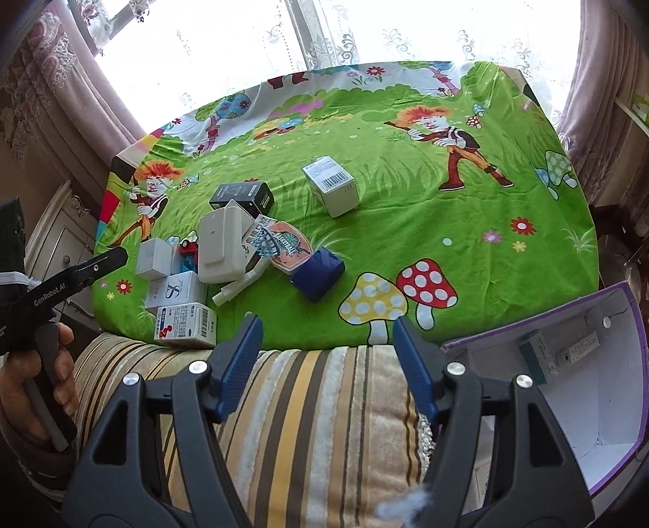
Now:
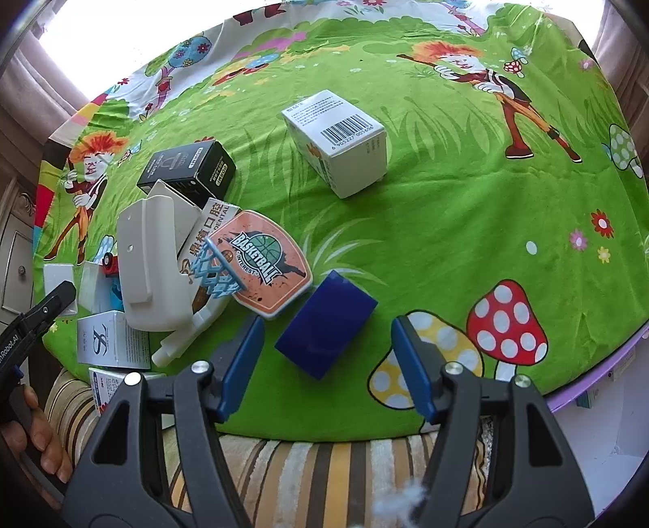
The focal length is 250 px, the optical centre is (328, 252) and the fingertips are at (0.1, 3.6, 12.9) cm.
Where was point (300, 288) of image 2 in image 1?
[306, 259]
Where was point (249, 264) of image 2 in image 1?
[281, 246]
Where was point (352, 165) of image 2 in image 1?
[337, 199]
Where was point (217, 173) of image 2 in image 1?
[264, 201]
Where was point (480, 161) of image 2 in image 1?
[421, 194]
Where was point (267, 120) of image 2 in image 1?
[294, 171]
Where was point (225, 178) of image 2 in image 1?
[268, 204]
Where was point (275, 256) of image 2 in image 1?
[294, 243]
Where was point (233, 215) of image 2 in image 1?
[273, 223]
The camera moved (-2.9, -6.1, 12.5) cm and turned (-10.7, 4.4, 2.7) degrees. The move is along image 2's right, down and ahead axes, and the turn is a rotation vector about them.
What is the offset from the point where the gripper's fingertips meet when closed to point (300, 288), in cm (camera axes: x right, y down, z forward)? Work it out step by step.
In image 1: (306, 259)
Lens distortion: small
Without the rotation = (306, 259) rotated by (10.7, -4.4, -2.7) degrees = (285, 213)
Disparity in y = 213 - 288 = -75 px
Pixels from centre = 213 - 252 = -39 px
Depth = (focal length * move down - pixels from centre * move ahead) / disparity = (250 * (-6.1) - (-39) * 12.5) / (-75) = (-1525 - (-487.5)) / (-75) = -1037.5 / (-75) = 13.8 cm
Right of the camera = (x - centre x) * depth / focal length = (300 - 328) * 13.8 / 250 = -1.5 cm
Down from the camera = (y - centre y) * depth / focal length = (288 - 252) * 13.8 / 250 = 2.0 cm
Offset = (right, down, depth) - fingertips = (-1.5, 2.0, 13.8) - (0.1, 3.6, 12.9) = (-1.6, -1.6, 0.9) cm
Between the fingers? maybe
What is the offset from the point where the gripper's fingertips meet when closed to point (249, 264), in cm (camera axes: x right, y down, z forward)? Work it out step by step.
In image 1: (281, 246)
Lens distortion: small
Without the rotation = (281, 246) rotated by (10.7, -4.4, -2.7) degrees = (258, 201)
Disparity in y = 201 - 264 = -63 px
Pixels from centre = 201 - 252 = -51 px
Depth = (focal length * move down - pixels from centre * move ahead) / disparity = (250 * (-6.1) - (-51) * 12.5) / (-63) = (-1525 - (-637.5)) / (-63) = -887.5 / (-63) = 14.1 cm
Right of the camera ≈ -4.6 cm
Down from the camera ≈ 0.7 cm
Offset = (right, down, depth) - fingertips = (-4.6, 0.7, 14.1) - (0.1, 3.6, 12.9) = (-4.7, -2.9, 1.2) cm
Between the fingers? no
